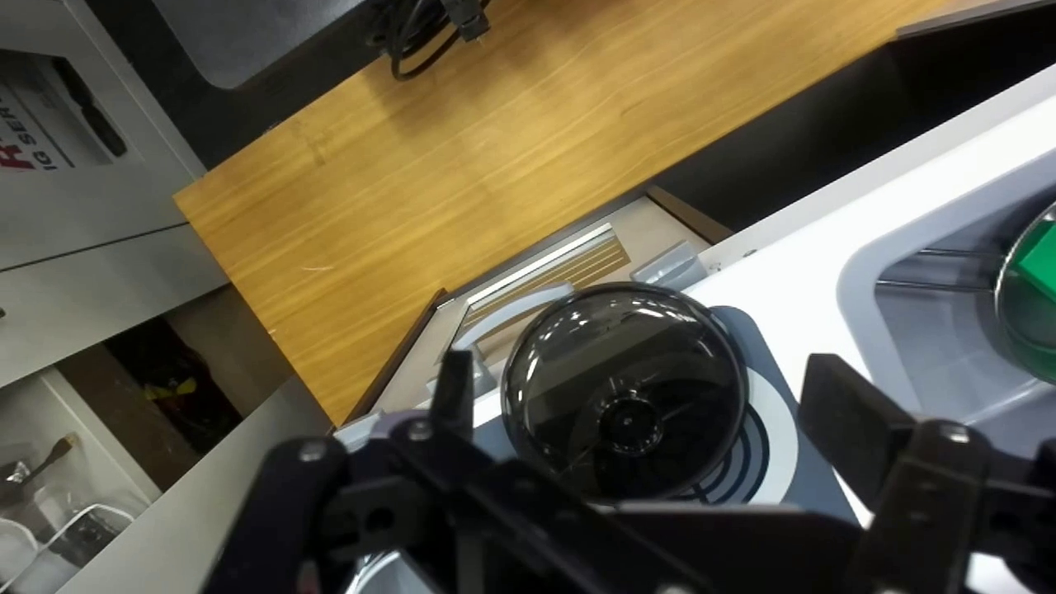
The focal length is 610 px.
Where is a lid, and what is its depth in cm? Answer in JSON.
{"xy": [627, 370], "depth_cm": 29.9}
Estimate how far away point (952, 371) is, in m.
0.37
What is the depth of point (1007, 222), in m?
0.34
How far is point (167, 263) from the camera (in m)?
0.94
